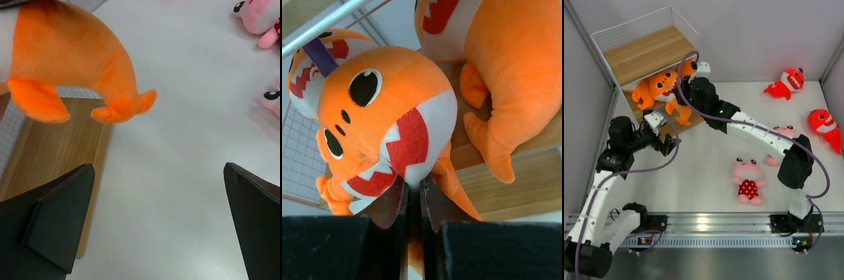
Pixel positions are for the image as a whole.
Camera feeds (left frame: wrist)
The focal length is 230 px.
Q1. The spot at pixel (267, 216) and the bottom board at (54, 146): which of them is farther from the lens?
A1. the bottom board at (54, 146)

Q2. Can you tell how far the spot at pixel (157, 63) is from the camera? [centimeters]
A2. 50.7 cm

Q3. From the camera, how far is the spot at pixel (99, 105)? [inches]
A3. 18.5 in

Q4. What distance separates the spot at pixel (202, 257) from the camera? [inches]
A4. 13.4 in

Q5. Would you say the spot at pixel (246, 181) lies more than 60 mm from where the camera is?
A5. yes

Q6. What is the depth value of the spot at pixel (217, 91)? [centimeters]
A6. 45.1 cm

